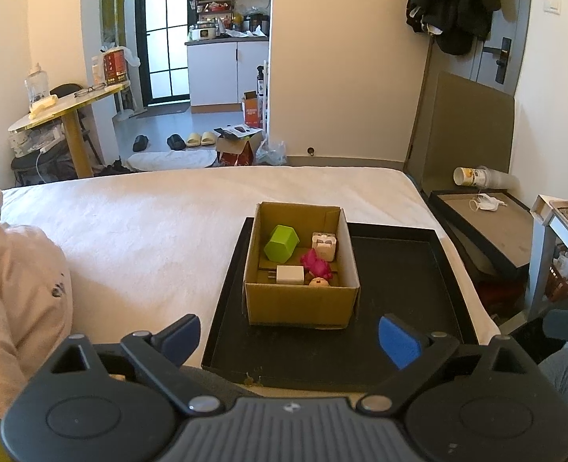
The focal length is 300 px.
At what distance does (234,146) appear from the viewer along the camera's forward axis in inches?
64.01

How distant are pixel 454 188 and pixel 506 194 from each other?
0.742ft

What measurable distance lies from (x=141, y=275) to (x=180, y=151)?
5.240 feet

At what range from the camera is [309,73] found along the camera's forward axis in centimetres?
143.0

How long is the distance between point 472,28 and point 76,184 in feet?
5.24

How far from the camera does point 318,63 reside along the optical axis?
1396mm

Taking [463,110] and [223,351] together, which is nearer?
[223,351]

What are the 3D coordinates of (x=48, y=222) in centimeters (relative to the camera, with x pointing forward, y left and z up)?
(61.0, 64.0, 3.5)

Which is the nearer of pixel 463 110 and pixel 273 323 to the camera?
pixel 273 323

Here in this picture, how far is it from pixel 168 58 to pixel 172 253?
10.131 ft

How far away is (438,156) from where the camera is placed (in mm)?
817

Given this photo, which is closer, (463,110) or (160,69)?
(463,110)

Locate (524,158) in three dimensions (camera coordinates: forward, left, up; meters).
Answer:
(0.755, -0.840, 0.275)

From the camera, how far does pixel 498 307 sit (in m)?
0.67

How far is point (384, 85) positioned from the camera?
57.51 inches

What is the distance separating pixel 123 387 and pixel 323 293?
310mm

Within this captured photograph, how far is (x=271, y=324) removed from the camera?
15.82 inches

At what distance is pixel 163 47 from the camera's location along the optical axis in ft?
8.47

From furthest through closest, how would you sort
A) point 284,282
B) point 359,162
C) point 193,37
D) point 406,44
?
1. point 193,37
2. point 359,162
3. point 406,44
4. point 284,282

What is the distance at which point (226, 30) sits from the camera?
2.21m

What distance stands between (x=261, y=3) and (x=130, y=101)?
176.9 centimetres

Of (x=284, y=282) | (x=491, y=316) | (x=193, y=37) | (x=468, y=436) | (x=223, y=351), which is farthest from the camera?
(x=193, y=37)

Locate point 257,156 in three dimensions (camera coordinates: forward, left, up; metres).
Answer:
(1.561, 0.146, 0.403)
